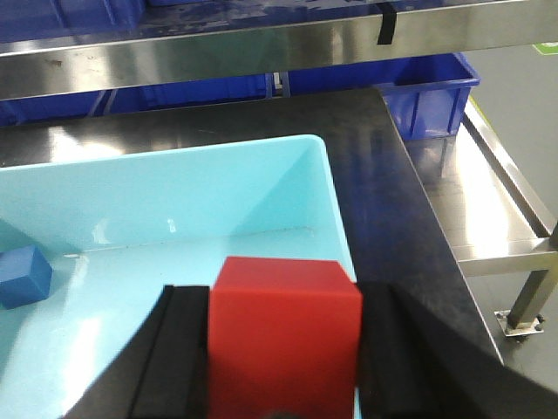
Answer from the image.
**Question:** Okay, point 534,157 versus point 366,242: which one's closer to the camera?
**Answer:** point 366,242

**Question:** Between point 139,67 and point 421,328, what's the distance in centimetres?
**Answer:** 52.5 centimetres

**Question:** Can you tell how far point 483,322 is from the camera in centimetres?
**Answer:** 33.7 centimetres

